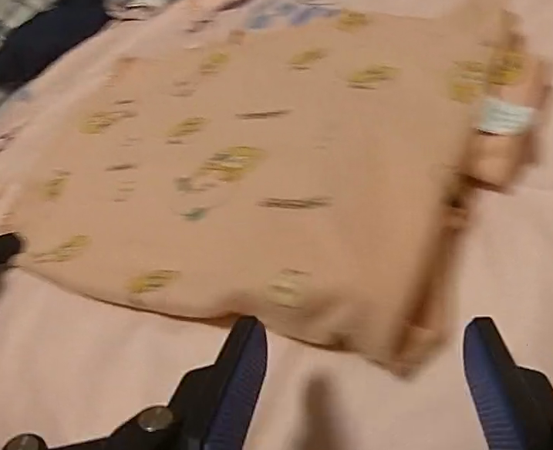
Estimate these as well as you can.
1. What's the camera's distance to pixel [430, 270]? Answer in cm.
Roughly 14.9 centimetres.
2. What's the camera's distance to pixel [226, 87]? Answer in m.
Roughly 0.306 metres.
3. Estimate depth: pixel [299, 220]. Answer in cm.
Roughly 18.3 centimetres.
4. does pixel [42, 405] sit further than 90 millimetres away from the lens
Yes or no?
Yes.
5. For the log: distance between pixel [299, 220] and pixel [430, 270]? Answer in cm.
Roughly 5.6 centimetres.
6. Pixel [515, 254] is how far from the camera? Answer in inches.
Roughly 5.6 inches.
